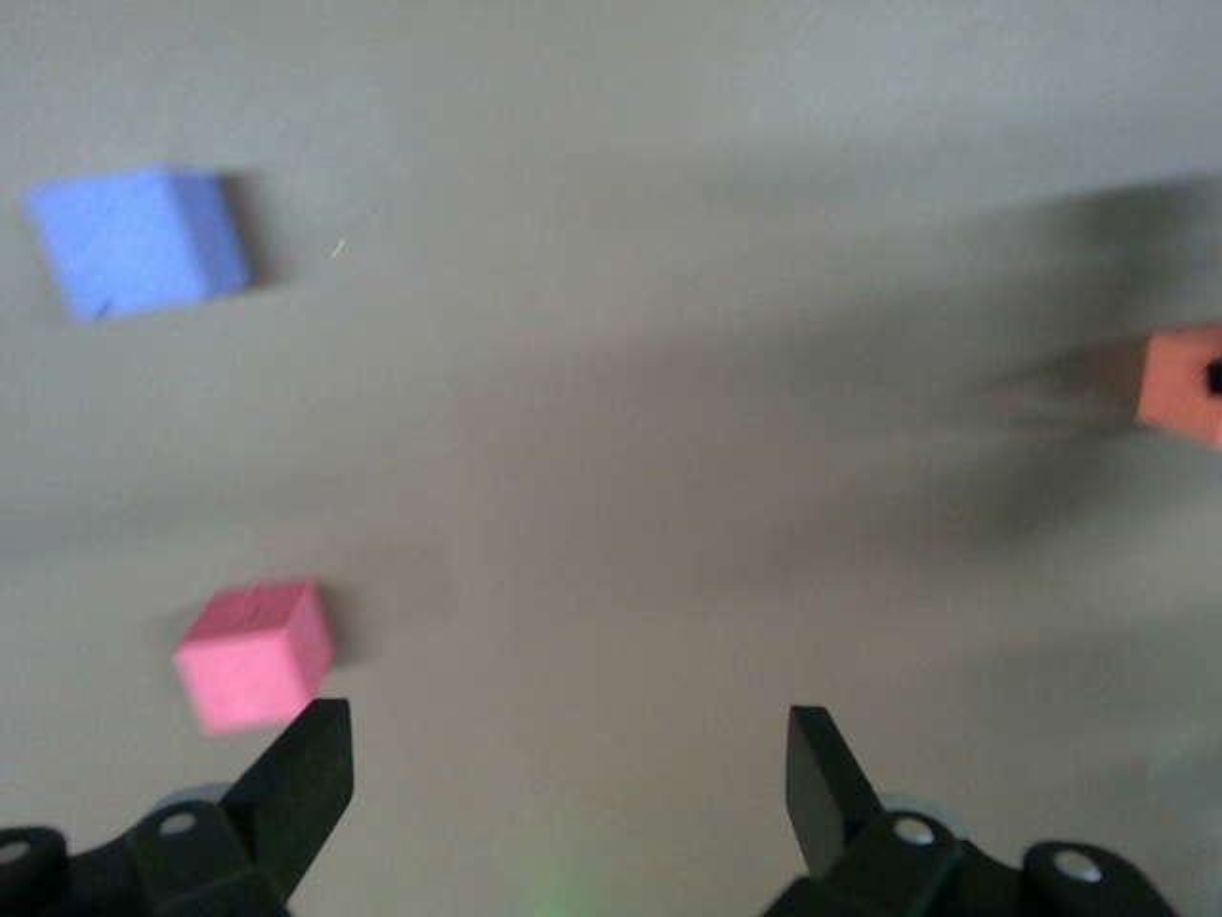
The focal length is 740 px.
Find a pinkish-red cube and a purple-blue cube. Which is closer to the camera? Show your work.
Pinkish-red cube: pixel (254, 656), depth ≈ 41.8 cm
Purple-blue cube: pixel (140, 237), depth ≈ 33.4 cm
Comparison: 33.4 < 41.8
Closer: purple-blue cube
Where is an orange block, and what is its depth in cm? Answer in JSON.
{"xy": [1184, 383], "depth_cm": 45.9}
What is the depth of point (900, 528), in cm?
50.8
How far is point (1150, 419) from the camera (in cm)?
49.1
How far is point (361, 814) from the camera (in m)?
0.541
